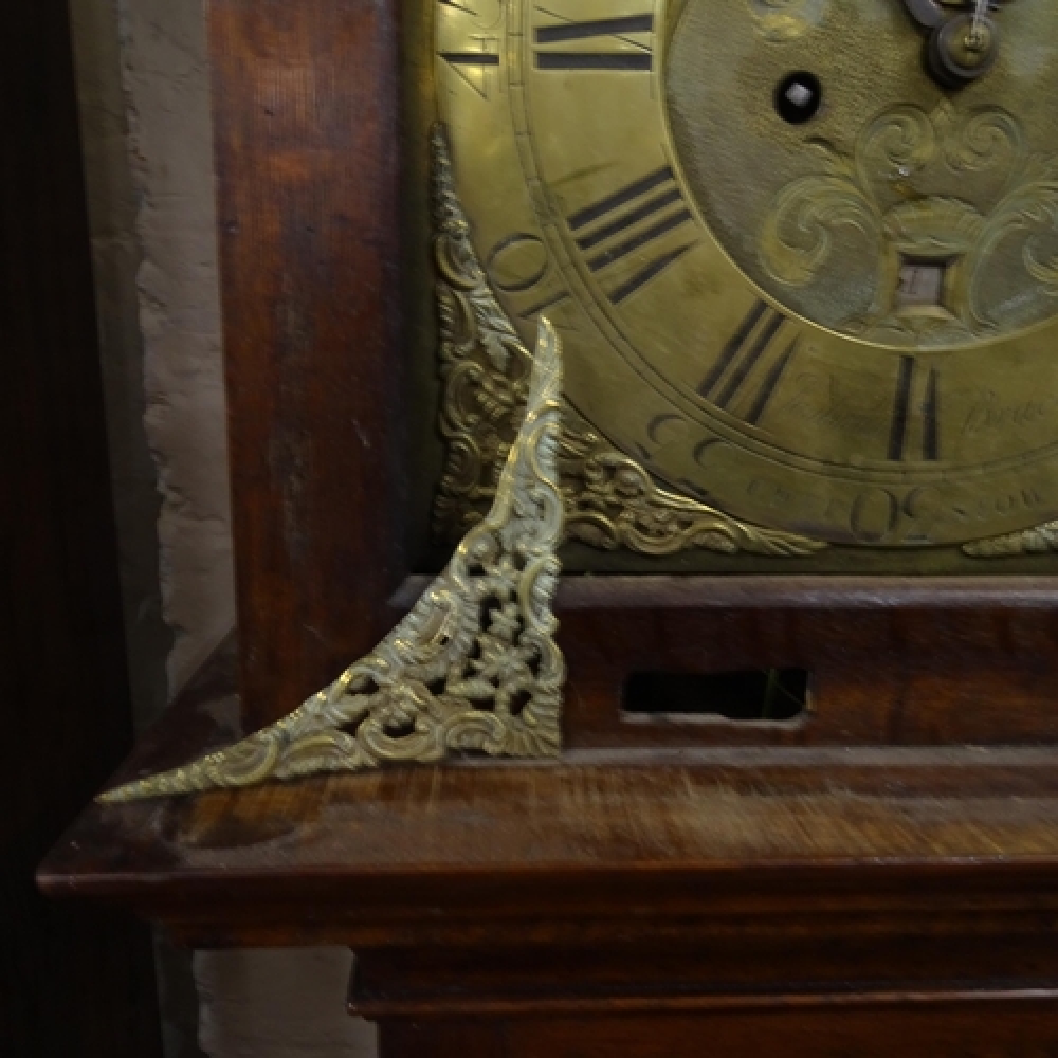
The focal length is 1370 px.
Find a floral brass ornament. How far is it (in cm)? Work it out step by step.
Position in the image: (439, 644)
Opposite edges: (125, 800), (561, 500)
Size in the image = sqrt((561 - 125)**2 + (800 - 500)**2) = 529 px
True size ~ 13.3 cm
Distance = focal length * true size / size in the image = 1370 * 13.3 / 529 = 34.4 cm
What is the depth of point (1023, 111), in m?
0.355
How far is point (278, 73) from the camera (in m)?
0.328
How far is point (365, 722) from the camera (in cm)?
34.5
